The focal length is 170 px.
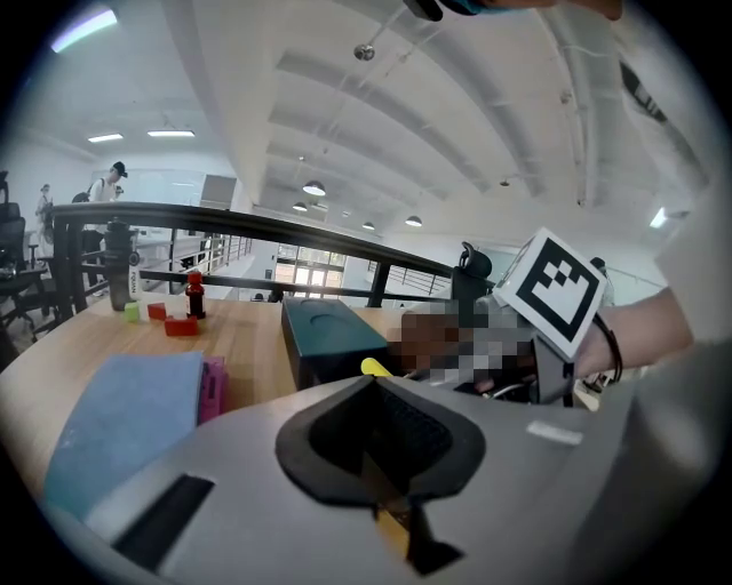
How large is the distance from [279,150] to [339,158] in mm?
1774

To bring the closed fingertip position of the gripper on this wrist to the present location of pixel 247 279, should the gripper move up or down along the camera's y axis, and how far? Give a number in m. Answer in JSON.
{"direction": "up", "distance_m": 0.095}

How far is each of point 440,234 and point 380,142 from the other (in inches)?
130.01

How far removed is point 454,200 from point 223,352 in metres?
6.199

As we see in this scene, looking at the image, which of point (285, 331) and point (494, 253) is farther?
point (494, 253)

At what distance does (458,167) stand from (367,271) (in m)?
4.509

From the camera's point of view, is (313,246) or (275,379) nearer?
(275,379)

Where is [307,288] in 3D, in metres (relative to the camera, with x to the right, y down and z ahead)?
(-0.251, -0.008, 0.684)

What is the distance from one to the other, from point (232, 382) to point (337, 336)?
0.570 feet

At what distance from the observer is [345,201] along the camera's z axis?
5.929 m

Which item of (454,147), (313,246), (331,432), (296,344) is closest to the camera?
(331,432)

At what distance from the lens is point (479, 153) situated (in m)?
2.779

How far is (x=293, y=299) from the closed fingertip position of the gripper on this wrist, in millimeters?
327

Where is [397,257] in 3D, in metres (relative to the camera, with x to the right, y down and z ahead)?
(0.144, -0.163, 0.837)

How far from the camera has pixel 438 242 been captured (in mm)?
5334

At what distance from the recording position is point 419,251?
5917 millimetres

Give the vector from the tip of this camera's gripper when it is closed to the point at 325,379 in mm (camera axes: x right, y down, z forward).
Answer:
(-68, 73, 113)

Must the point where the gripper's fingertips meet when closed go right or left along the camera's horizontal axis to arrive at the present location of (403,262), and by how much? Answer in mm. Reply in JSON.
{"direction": "right", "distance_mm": 171}

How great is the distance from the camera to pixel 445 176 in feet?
13.298

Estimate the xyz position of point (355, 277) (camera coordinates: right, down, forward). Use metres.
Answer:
(-0.497, -0.510, 6.481)

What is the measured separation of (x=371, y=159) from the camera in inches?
150.78

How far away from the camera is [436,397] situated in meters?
0.072

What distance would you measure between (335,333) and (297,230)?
0.463 metres

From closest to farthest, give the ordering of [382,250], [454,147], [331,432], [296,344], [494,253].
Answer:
[331,432]
[296,344]
[382,250]
[454,147]
[494,253]

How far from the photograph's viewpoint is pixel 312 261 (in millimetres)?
6380

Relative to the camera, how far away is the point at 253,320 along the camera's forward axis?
37.1cm

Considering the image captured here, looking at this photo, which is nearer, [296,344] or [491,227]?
[296,344]
